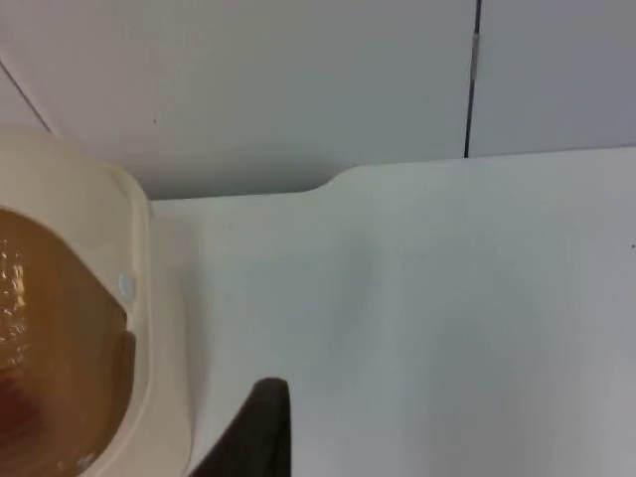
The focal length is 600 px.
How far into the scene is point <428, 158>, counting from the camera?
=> Point <428, 158> sits about 612 mm away.
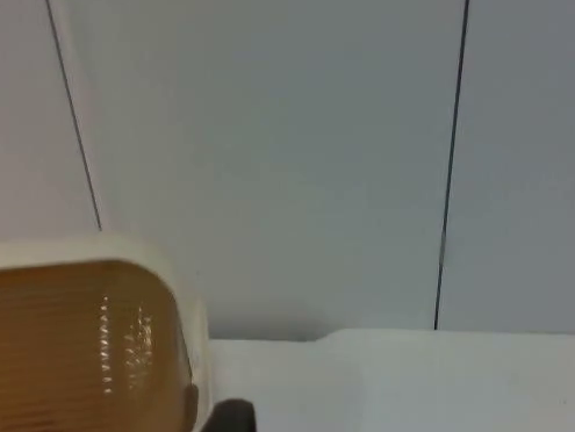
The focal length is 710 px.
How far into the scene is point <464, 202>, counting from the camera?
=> Point <464, 202> sits about 778 mm away.
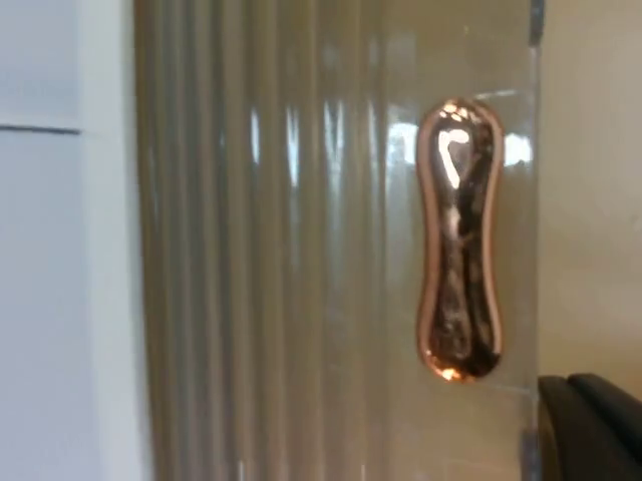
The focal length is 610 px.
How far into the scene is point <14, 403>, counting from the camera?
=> Point <14, 403> sits about 389 mm away.
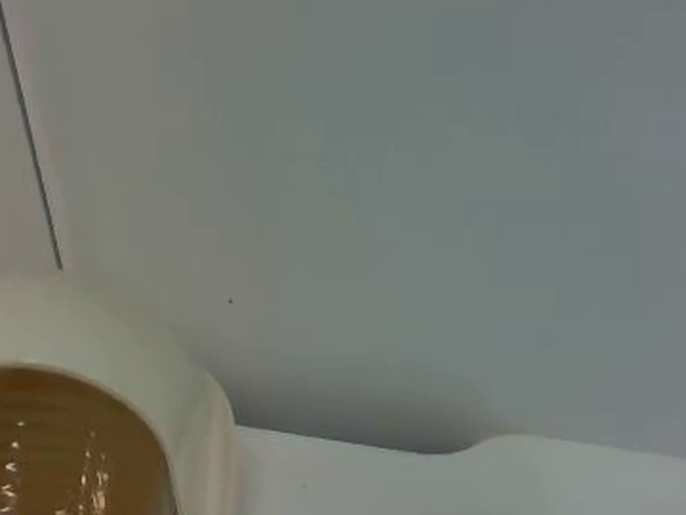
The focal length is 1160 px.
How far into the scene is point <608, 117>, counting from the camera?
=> Point <608, 117> sits about 578 mm away.
